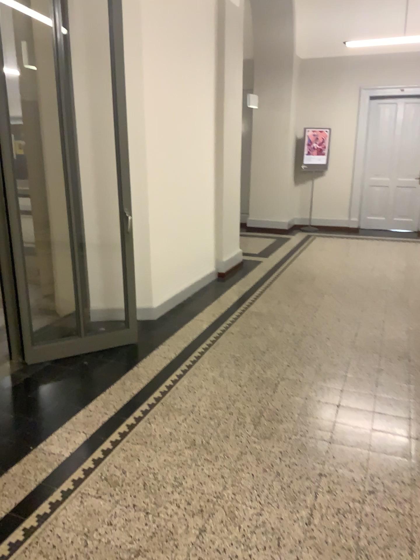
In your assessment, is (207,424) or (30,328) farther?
(30,328)

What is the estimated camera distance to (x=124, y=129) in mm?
3264

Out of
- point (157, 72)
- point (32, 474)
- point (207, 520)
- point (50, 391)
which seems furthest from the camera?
point (157, 72)

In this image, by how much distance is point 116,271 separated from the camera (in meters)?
4.07

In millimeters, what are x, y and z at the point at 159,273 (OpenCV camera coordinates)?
(-458, -4, 4332)

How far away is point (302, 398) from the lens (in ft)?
9.46

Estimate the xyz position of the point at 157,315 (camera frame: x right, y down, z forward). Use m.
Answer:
(-0.48, 0.38, 4.31)

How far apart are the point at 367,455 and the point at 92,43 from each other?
3.39 metres

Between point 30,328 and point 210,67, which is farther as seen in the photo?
point 210,67

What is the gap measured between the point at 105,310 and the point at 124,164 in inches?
54.5

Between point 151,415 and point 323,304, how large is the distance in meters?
2.43

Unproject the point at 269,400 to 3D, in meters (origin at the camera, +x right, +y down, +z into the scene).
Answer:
(0.37, 0.77, 2.86)

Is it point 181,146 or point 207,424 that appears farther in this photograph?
point 181,146

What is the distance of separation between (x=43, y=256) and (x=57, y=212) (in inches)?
14.5

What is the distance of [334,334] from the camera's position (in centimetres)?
384

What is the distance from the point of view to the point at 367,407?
2.79 m

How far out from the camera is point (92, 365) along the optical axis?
331 cm

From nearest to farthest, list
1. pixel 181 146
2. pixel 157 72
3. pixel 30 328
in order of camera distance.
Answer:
pixel 30 328
pixel 157 72
pixel 181 146

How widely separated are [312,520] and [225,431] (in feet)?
2.38

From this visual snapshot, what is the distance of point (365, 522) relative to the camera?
1929mm

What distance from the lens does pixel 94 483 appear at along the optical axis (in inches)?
84.7

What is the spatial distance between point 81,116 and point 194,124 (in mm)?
1333

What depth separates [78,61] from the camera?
3.63 meters
